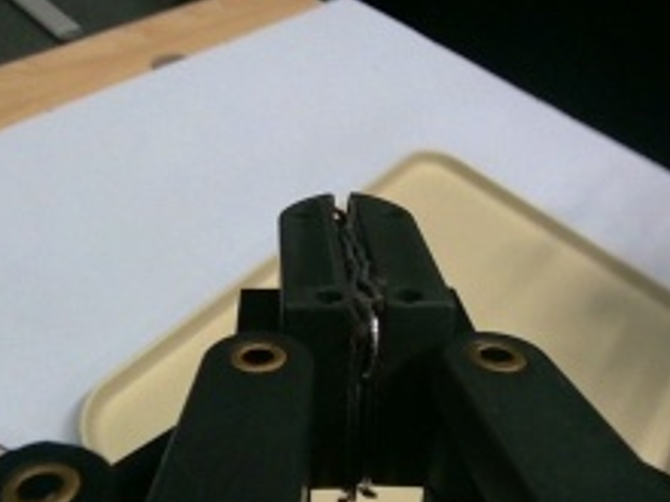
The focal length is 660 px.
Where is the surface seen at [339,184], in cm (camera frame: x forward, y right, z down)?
(51.9, 0.2, -5.3)

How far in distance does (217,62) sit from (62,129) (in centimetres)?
17.4

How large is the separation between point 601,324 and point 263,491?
47.3 cm

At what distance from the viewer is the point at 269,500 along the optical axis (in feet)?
0.177

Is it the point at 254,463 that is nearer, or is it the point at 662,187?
the point at 254,463

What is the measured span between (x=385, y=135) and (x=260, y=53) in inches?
6.03

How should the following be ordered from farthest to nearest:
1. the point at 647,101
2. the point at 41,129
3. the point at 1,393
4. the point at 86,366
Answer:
1. the point at 647,101
2. the point at 41,129
3. the point at 86,366
4. the point at 1,393

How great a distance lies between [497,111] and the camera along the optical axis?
66.2cm

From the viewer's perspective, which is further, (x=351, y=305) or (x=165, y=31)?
(x=165, y=31)

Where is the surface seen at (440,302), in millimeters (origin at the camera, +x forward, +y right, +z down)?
(82, 13, 6)

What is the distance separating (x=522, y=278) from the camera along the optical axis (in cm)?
49.7

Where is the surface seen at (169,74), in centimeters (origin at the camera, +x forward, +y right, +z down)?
(56.6, -14.6, -15.5)

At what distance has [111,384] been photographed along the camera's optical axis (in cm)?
34.0

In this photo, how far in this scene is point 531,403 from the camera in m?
0.068

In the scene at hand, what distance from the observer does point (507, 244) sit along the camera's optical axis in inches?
20.42

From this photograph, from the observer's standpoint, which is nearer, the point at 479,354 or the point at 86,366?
the point at 479,354

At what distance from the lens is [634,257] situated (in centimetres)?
55.1

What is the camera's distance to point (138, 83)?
21.45 inches

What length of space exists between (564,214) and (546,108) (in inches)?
6.71

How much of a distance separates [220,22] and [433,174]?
29.6 cm

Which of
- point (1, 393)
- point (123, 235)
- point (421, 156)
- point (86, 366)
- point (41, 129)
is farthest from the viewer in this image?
point (421, 156)

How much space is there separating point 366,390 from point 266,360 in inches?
0.60

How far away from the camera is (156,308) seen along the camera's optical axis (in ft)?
1.283
